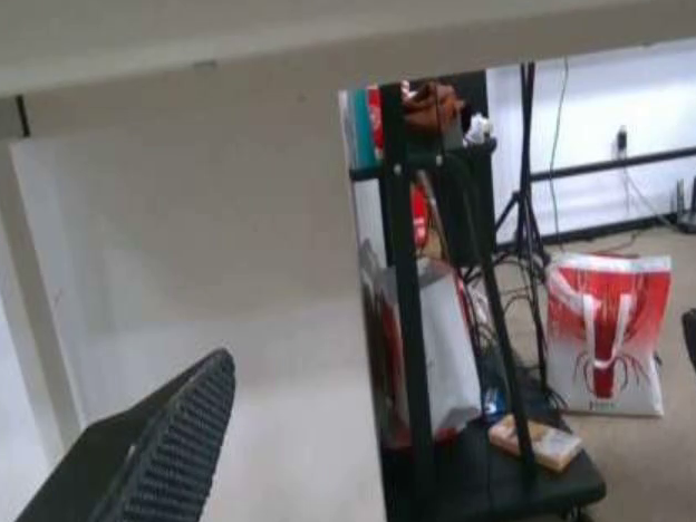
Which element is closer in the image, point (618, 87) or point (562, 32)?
point (562, 32)

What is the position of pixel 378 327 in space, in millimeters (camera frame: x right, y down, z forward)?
(73, 111, 1192)

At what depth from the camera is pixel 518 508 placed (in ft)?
3.204

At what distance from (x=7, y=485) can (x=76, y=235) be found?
338 mm

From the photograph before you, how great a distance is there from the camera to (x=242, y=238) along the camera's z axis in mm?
850

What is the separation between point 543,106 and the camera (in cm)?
283.7

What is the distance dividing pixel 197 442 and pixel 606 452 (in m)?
1.307

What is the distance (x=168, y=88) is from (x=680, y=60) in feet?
9.695

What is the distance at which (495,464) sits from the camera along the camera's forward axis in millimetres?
1096

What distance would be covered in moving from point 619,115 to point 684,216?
557mm

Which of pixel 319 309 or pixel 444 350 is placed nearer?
pixel 319 309

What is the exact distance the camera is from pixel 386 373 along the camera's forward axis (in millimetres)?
1210

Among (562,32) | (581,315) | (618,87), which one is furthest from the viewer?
(618,87)

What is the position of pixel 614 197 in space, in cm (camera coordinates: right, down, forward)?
(149.6, -26.6, 291.0)

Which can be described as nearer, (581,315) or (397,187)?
(397,187)

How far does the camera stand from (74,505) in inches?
3.16

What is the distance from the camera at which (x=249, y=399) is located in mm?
890

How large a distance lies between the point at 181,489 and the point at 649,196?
3.302 meters

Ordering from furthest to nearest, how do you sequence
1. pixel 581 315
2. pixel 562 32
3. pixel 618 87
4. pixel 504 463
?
pixel 618 87, pixel 581 315, pixel 504 463, pixel 562 32

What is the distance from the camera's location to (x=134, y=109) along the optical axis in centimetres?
69.5

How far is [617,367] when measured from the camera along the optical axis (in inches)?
50.14

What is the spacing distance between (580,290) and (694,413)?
1.216ft

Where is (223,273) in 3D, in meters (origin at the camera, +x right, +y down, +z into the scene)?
(-0.185, 0.017, 0.859)
